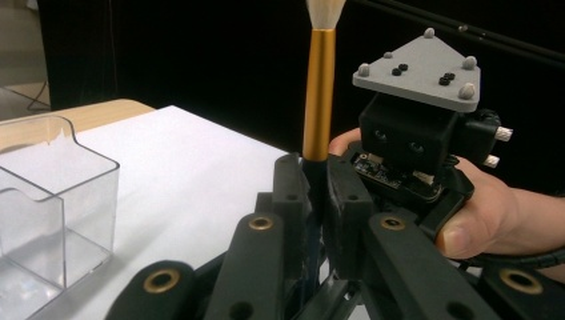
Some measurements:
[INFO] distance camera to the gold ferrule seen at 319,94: 8.9 cm
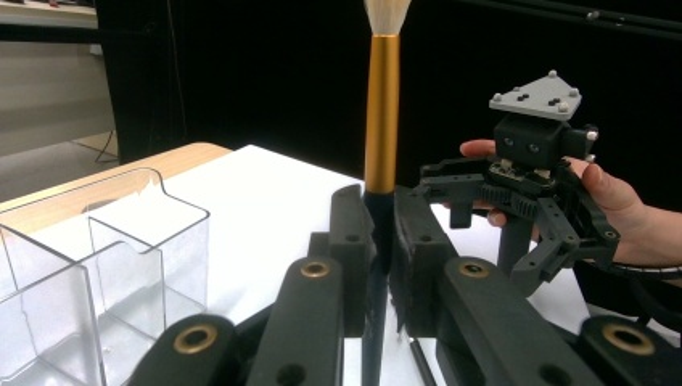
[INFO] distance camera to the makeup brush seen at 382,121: 8.9 cm
